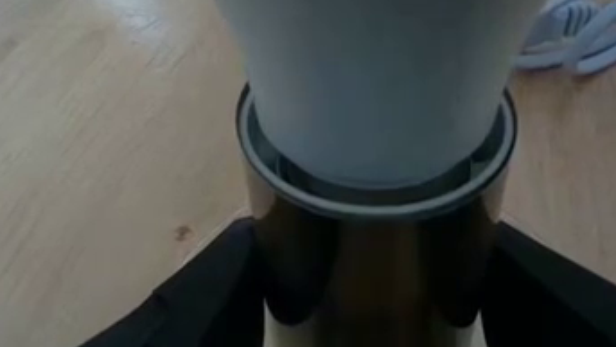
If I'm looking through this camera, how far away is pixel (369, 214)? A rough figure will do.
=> 72 mm
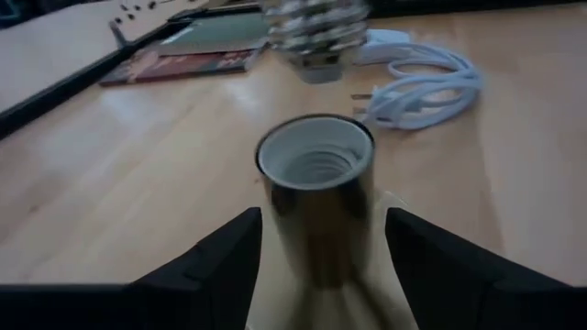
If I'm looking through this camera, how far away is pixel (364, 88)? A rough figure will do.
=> 291 mm
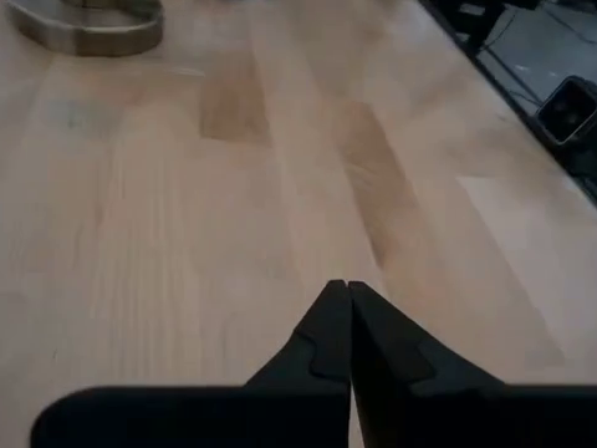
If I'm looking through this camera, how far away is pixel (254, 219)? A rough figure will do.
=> 219 mm
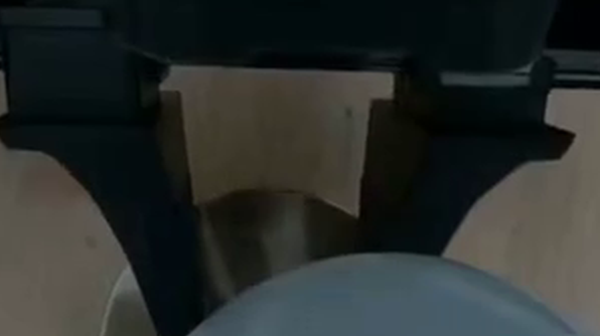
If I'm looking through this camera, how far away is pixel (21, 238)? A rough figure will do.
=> 190 mm
